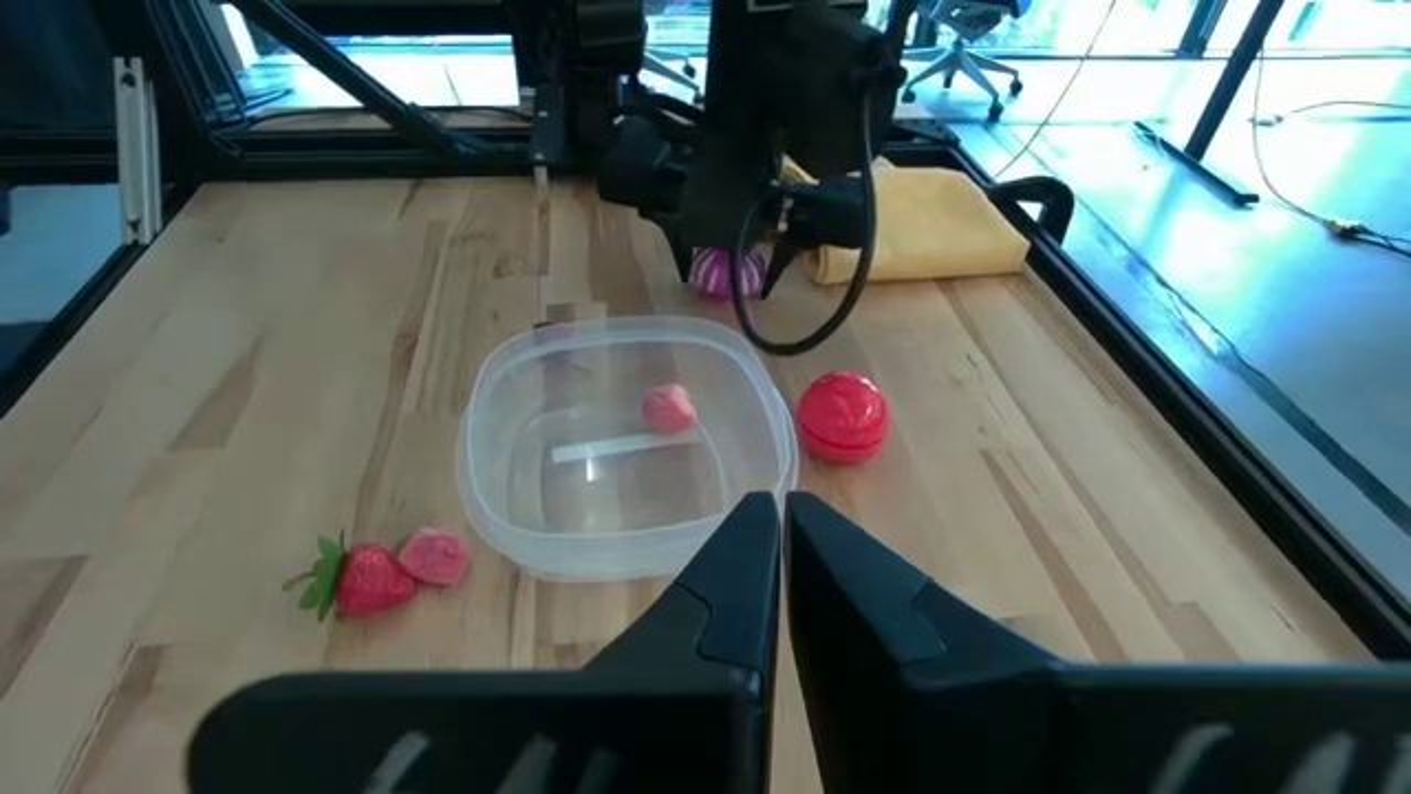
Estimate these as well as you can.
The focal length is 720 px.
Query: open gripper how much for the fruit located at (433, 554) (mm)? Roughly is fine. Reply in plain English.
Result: The width of the fruit located at (433, 554) is 34 mm.
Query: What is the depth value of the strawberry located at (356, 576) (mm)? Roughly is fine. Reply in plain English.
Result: The estimated depth of the strawberry located at (356, 576) from the camera is 334 mm.
